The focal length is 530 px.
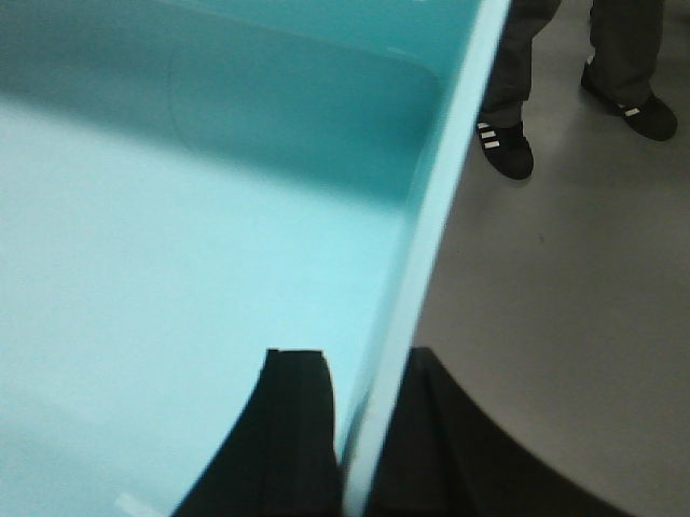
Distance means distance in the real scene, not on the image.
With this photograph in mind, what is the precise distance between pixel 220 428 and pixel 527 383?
3.582 ft

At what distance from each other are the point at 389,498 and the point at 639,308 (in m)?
1.375

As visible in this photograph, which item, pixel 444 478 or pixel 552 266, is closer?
pixel 444 478

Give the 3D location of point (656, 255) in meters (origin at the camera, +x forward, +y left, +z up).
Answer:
(1.320, -0.764, -0.037)

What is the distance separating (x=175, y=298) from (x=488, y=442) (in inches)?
6.50

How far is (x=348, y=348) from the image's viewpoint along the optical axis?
22.9 centimetres

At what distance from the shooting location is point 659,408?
3.840 feet

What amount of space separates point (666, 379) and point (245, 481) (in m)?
1.368

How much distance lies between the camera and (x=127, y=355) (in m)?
0.220

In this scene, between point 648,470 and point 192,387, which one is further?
point 648,470

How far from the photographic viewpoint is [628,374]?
3.932ft

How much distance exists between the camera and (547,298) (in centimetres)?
126.3

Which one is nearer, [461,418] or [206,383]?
[461,418]

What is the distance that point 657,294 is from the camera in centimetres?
127.7

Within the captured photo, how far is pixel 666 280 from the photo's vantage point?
4.231 ft

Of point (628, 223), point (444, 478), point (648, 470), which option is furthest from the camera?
point (628, 223)

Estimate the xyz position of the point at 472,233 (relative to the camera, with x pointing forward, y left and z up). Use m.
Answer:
(1.349, -0.324, 0.020)

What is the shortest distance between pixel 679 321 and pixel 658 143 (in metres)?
0.507

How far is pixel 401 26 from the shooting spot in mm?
231

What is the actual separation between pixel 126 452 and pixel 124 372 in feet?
0.104

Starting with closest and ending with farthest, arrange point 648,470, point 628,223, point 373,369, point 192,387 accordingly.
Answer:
1. point 373,369
2. point 192,387
3. point 648,470
4. point 628,223

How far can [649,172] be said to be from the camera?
1426 mm

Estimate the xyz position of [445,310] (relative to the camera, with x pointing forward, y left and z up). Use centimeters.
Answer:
(125.6, -23.9, -16.5)
